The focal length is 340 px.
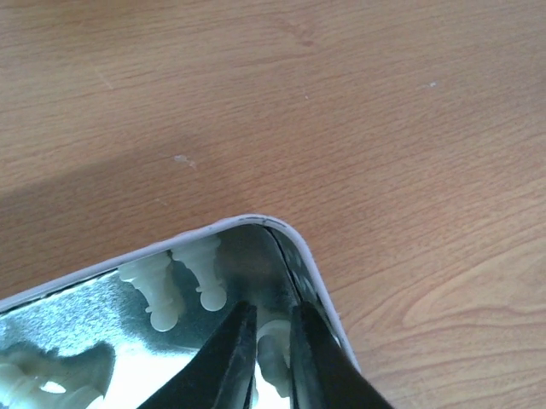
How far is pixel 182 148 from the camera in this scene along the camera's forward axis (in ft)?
0.406

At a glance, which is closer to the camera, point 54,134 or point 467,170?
point 54,134

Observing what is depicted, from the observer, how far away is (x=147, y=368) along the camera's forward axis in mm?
114

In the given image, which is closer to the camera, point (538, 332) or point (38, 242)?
point (38, 242)

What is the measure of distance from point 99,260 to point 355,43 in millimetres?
130

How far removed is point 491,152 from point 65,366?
0.183 metres

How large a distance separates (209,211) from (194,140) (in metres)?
0.027

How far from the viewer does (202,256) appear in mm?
119

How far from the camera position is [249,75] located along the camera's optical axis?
0.130 m

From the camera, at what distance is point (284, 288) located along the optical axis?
12.3 cm

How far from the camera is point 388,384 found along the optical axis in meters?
0.126

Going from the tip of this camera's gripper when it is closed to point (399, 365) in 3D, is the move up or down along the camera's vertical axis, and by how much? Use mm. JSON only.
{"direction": "down", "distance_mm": 30}

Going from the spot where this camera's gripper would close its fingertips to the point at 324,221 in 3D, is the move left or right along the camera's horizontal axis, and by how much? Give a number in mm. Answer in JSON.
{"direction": "right", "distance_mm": 19}

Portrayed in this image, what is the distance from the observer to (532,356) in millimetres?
136

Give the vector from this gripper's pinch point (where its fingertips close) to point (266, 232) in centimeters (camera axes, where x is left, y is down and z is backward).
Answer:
(0.4, -2.2, -2.8)

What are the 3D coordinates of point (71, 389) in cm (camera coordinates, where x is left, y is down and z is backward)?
(6.7, 6.3, -11.0)

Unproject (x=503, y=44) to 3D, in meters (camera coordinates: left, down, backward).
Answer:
(-0.103, -0.071, -0.147)

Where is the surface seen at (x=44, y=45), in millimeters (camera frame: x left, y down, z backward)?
(83, -57, -120)

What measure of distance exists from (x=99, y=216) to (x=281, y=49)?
9.4 cm

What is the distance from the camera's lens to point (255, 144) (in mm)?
128

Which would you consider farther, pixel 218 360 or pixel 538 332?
pixel 538 332

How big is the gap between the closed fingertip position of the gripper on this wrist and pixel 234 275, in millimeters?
31

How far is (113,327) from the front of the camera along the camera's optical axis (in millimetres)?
114

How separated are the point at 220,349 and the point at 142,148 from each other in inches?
3.33

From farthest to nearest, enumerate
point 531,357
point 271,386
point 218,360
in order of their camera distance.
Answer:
point 531,357 > point 271,386 > point 218,360

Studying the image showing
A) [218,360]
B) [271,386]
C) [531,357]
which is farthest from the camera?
[531,357]

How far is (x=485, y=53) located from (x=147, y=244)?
0.163 metres
